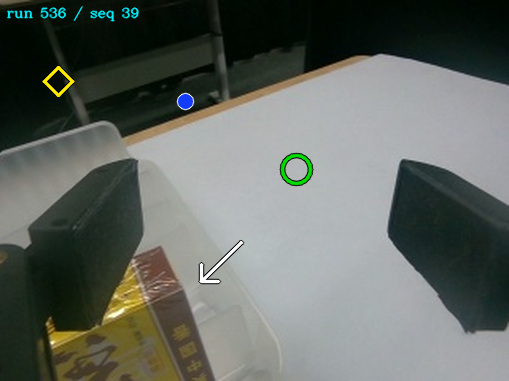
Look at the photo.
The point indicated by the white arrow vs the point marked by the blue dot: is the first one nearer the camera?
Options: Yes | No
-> Yes
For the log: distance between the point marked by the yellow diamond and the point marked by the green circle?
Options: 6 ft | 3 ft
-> 6 ft
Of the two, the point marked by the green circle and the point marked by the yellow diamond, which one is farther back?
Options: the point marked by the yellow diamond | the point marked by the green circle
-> the point marked by the yellow diamond
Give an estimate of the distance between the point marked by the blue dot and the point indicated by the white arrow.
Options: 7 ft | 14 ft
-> 7 ft
